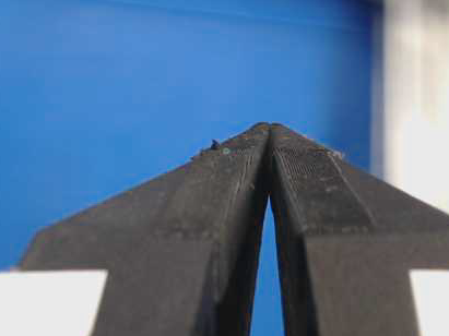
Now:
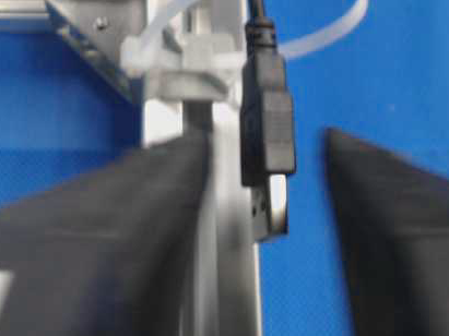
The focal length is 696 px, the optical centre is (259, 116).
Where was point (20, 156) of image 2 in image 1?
[299, 29]
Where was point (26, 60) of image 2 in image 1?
out of view
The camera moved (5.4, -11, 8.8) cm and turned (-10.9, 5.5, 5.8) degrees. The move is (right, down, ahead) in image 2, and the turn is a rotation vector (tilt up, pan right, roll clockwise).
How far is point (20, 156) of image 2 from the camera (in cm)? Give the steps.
Same point in image 1: (299, 29)
Lens distortion: small
With the camera's turn undone = (299, 29) rotated by (10.9, -5.5, -5.8) degrees = (216, -111)
Disparity in y = -111 − 156 = -267 px
Pixels from centre = -111 − 116 = -227 px
Depth = (focal length × move down − pixels from centre × move ahead) ÷ disparity = (696 × (-11) − (-227) × 8.8) ÷ (-267) = (-7656 − (-1997.6)) ÷ (-267) = -5658.4 ÷ (-267) = 21.2 cm
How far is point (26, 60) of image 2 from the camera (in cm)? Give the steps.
Same point in image 1: out of view, so can't triangulate
Depth ≈ 22.6 cm
